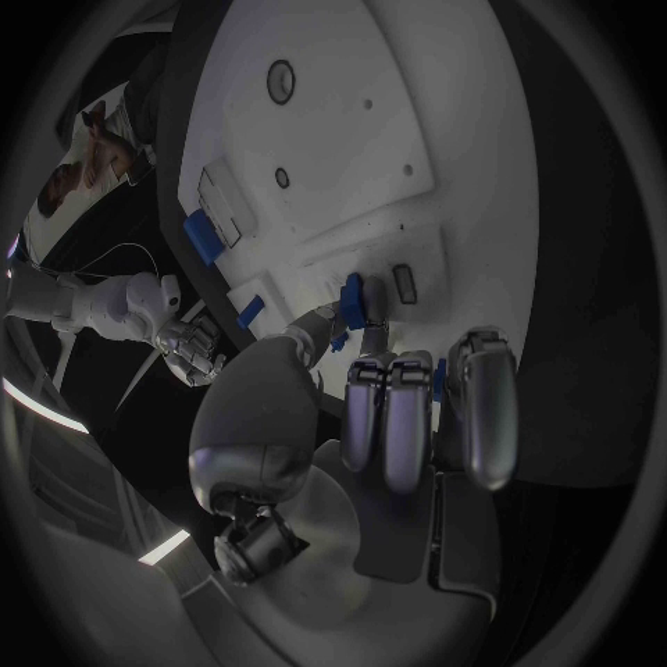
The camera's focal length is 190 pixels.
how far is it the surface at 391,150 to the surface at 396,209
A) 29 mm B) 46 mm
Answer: A
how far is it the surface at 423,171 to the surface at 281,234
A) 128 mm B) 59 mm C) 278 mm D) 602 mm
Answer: A
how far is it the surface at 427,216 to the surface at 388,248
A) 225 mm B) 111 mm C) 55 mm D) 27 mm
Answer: D
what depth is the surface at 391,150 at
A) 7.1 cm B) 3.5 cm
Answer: A
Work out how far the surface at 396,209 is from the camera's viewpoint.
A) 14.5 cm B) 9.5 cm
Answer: B
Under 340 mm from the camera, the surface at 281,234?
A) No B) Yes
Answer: B
